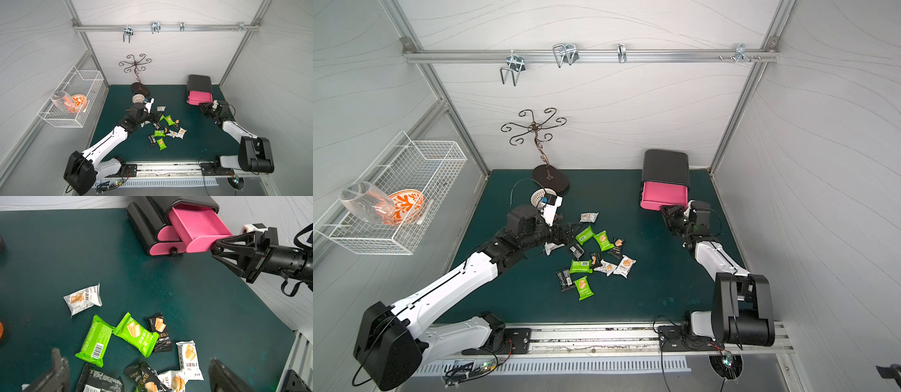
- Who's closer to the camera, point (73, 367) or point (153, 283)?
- Point (73, 367).
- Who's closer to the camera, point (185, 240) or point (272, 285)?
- Point (185, 240).
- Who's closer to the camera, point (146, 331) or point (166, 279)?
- Point (146, 331).
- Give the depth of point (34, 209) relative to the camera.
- 35.2 cm.
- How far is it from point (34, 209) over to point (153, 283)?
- 39.4 cm.
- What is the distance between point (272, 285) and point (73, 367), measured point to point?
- 72.4 cm.
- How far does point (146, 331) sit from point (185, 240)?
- 21.1 cm.
